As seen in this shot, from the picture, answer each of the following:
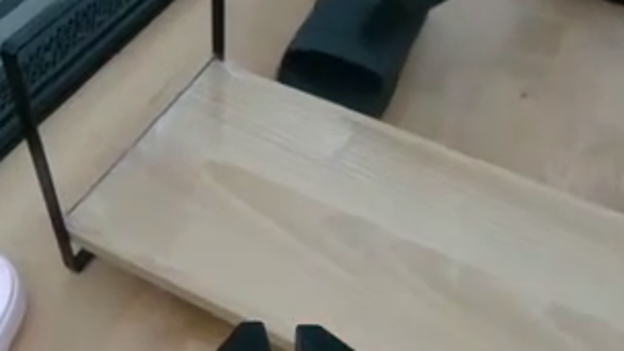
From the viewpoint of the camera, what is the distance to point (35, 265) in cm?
42.9

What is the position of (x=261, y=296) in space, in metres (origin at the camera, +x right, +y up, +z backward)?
(-0.030, -0.071, -0.385)

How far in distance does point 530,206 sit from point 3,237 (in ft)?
1.180

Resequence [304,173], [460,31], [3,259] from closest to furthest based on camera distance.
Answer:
[3,259]
[304,173]
[460,31]

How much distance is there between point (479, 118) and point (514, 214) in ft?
0.494

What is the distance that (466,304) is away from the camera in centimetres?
40.0

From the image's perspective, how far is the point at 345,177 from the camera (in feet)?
1.505

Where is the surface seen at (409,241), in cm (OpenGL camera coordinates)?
(6.0, -4.2, -42.7)

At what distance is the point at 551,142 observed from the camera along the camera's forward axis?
0.574 m

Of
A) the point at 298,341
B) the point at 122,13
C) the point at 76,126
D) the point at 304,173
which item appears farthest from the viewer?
the point at 122,13

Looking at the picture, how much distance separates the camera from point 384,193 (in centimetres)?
45.3

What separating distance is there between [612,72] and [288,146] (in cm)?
34.0

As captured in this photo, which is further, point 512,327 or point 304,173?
point 304,173

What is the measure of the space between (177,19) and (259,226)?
0.965 ft

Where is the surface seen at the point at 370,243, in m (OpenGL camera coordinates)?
(0.035, -0.043, -0.422)

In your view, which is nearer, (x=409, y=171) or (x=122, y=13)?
(x=409, y=171)

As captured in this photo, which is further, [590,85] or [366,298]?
[590,85]

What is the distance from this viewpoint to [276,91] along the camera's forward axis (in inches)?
20.11

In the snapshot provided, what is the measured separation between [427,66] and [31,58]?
394mm

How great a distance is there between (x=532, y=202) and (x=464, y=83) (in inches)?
7.13

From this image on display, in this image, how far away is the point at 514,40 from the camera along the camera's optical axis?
0.665 metres

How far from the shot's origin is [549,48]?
2.175ft

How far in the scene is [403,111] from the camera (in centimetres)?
57.8
